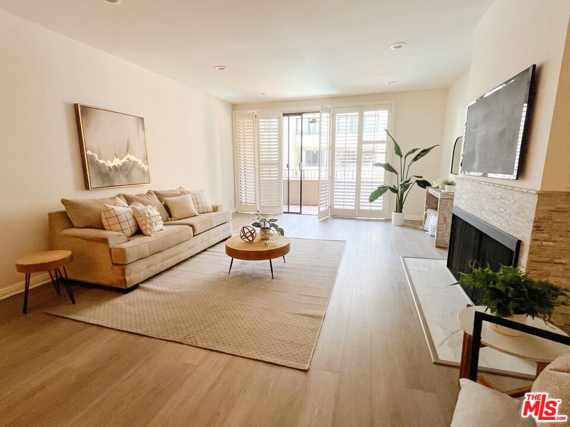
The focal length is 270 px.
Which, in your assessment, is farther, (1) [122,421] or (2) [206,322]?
(2) [206,322]

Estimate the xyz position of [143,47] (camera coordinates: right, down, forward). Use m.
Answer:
(-1.75, -2.06, 3.33)

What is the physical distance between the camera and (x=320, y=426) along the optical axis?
4.52 ft

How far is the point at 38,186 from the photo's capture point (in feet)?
9.55

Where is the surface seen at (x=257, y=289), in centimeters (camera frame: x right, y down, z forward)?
(-29, 82, 290)

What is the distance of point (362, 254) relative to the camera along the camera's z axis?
3945 millimetres

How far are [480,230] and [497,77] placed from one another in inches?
54.1

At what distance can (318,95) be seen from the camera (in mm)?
6035

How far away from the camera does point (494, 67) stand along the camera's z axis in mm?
2441

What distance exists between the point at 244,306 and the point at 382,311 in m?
1.28

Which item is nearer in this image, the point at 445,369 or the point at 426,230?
the point at 445,369

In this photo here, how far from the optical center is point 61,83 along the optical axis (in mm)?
3066

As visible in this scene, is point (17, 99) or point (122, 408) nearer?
point (122, 408)

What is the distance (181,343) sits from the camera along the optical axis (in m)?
2.04

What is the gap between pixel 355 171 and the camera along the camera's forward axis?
20.5ft

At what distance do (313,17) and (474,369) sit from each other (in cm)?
310

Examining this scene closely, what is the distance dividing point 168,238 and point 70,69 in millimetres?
2276

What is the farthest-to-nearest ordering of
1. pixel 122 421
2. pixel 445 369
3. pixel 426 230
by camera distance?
1. pixel 426 230
2. pixel 445 369
3. pixel 122 421

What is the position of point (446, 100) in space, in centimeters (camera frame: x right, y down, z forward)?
(327, -229, 545)

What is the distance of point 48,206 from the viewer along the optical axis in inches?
119

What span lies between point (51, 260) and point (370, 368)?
2847 millimetres

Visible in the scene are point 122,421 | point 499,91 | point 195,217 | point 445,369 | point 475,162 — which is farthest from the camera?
point 195,217

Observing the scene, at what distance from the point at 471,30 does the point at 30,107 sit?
4.80m
